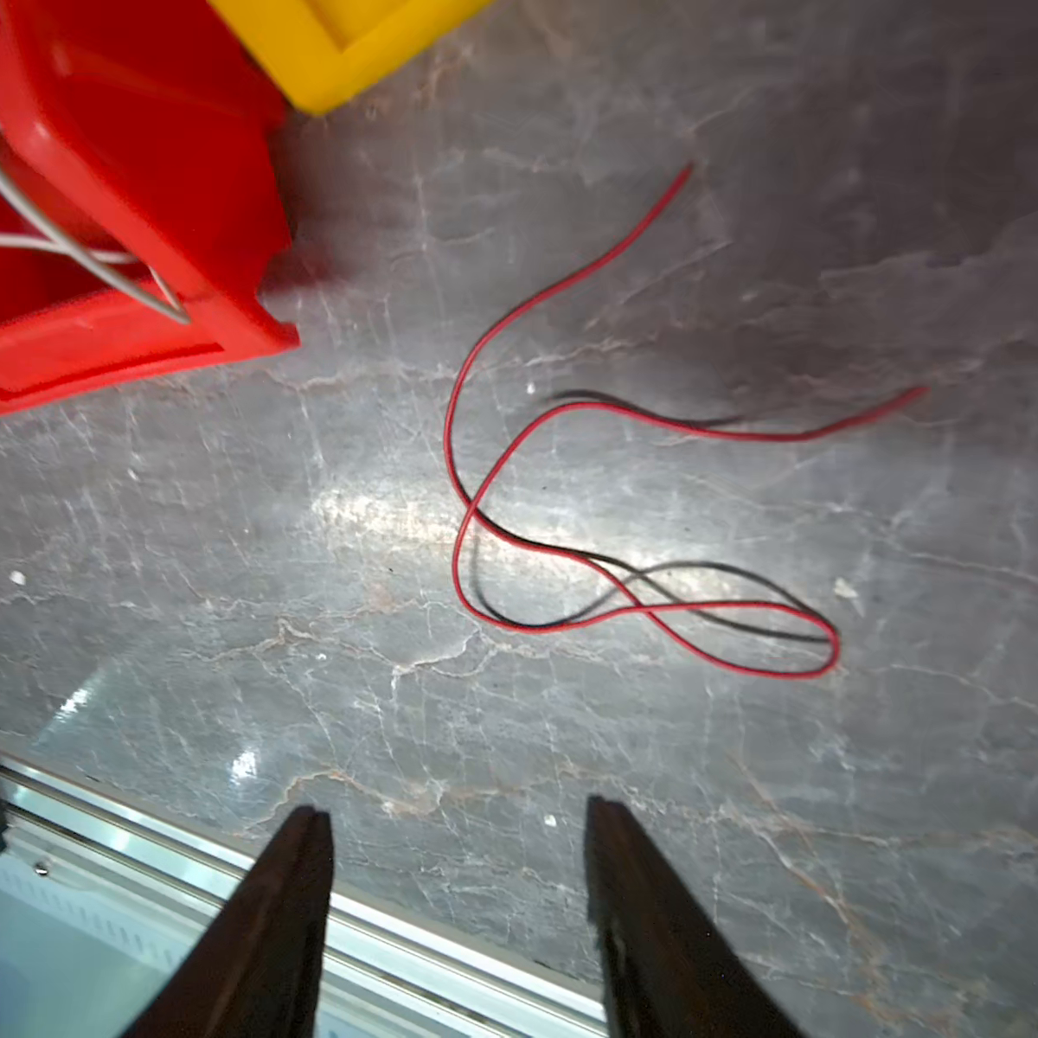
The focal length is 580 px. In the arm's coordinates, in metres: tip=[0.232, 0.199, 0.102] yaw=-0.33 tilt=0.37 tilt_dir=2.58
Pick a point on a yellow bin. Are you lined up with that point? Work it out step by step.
Yellow bin: at (325, 45)
Where the gripper would land: (562, 571)
Offset right in the image ≈ -0.048 m
Offset up in the image ≈ 0.118 m
Image right, in the arm's axes = (cos(yaw), sin(yaw)) = (cos(-0.33), sin(-0.33)) = (0.946, -0.324)
Image up, in the arm's axes = (-sin(yaw), cos(yaw)) = (0.324, 0.946)
Move = offset right · image right + offset up · image up = -0.048 · (0.946, -0.324) + 0.118 · (0.324, 0.946) = (-0.007, 0.127) m
New position = tip + move = (0.232, 0.199) + (-0.007, 0.127) = (0.225, 0.326) m
Length of the move = √((-0.007)² + 0.127²) = 0.127 m
Lined up (within 0.02 m)? 0.127 ≥ 0.02, so no
